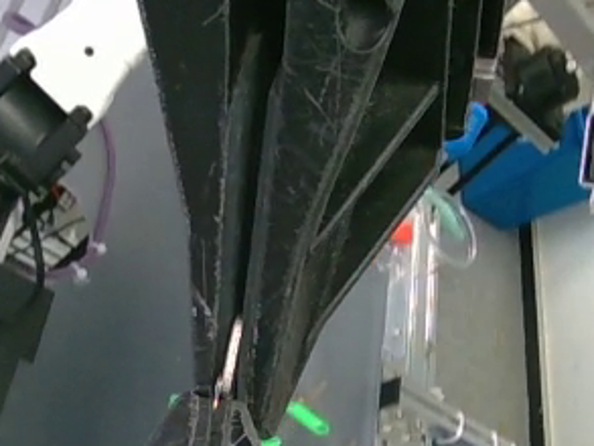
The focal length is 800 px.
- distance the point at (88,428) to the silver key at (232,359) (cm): 47.6
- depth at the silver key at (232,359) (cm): 14.4
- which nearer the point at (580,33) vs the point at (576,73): point at (580,33)
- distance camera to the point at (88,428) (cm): 57.9
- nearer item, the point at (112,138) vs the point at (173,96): point at (173,96)
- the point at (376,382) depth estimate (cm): 83.2
